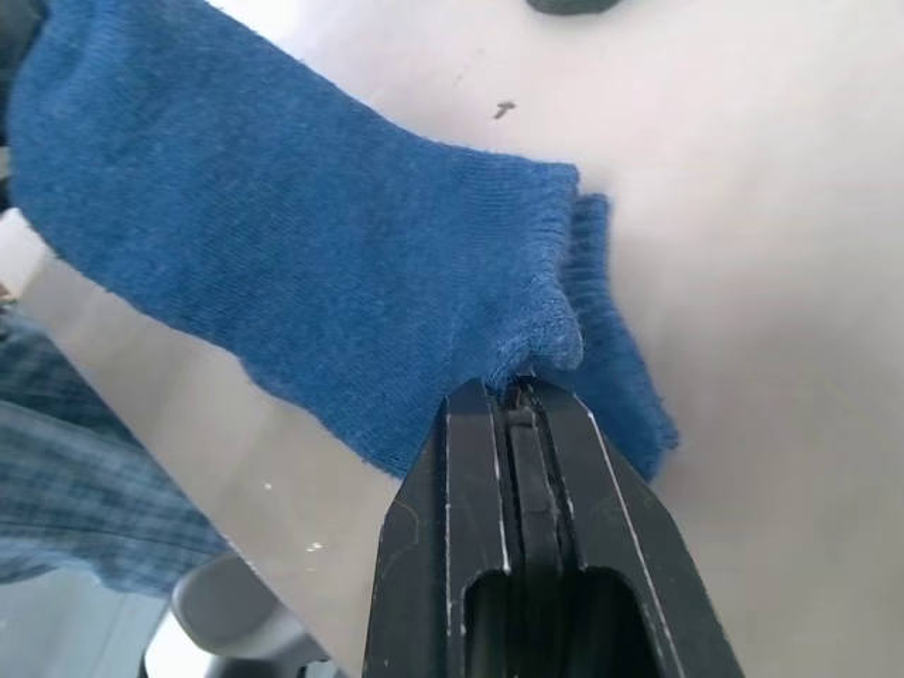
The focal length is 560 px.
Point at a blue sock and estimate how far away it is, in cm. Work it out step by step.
Pixel: (375, 264)
Endpoints: (237, 355), (352, 99)
Size in the image = √((352 − 237)² + (355 − 99)²) = 281 px
Actual size ≈ 6.8 cm
Depth = focal length × actual size / size in the image = 560 × 6.8 / 281 = 13.6 cm
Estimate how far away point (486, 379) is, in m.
0.092
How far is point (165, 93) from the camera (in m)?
0.121
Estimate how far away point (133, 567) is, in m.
0.439
